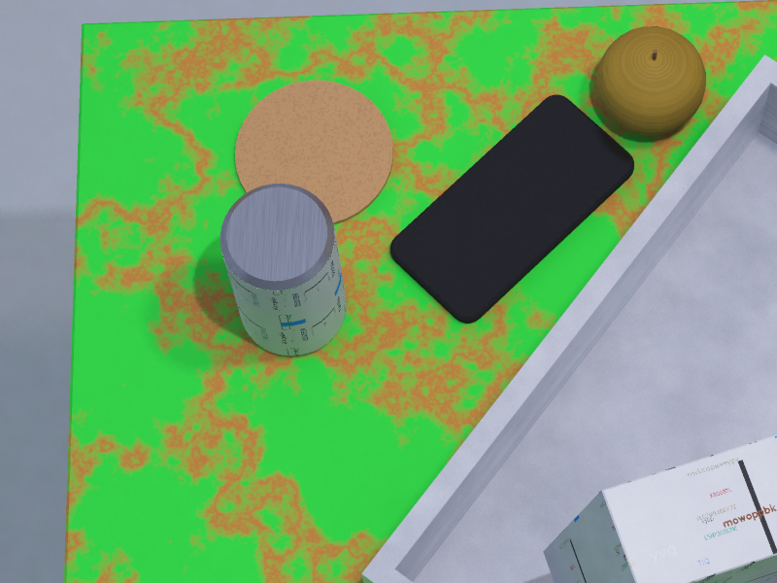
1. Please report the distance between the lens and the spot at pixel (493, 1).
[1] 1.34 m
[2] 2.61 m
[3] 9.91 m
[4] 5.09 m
2
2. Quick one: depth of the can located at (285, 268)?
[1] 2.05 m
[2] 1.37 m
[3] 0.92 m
2
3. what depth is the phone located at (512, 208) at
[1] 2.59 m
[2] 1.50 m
2
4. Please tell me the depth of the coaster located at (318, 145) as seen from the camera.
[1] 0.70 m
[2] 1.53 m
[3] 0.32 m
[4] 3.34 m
2
